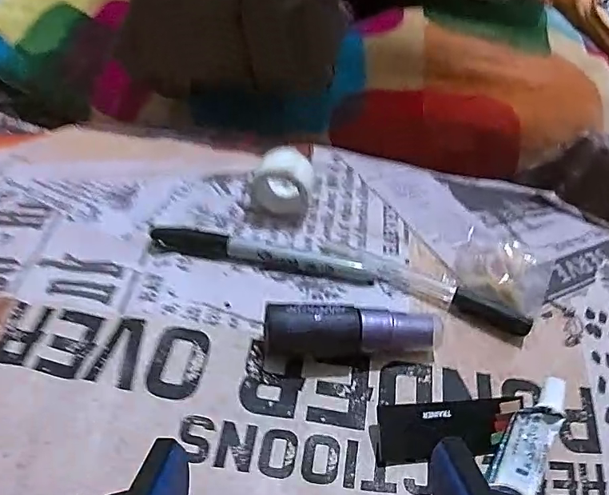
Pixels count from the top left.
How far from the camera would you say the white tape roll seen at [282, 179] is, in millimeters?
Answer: 289 mm
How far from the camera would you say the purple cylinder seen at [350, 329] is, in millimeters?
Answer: 222 mm
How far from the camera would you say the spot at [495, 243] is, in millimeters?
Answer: 313 mm
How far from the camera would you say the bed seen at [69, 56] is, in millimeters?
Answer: 526 mm
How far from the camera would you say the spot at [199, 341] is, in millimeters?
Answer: 236 mm
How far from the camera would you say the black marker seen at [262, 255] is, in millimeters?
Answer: 273 mm
